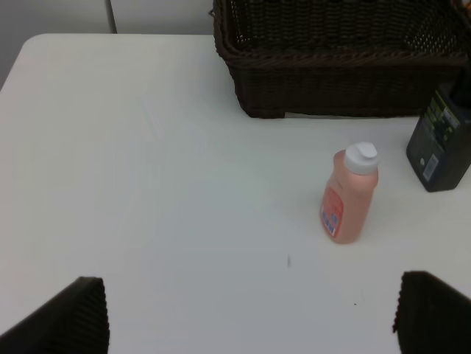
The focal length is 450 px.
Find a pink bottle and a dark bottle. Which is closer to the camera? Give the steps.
Pink bottle: at (349, 193), depth ≈ 38.8 cm
Dark bottle: at (439, 137), depth ≈ 44.9 cm
Depths: 38.8 < 44.9
Closer: pink bottle
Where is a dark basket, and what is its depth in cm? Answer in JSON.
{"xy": [338, 60], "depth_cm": 46.9}
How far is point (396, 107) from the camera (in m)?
0.55
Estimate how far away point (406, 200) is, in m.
0.48
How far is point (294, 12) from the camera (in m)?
0.65
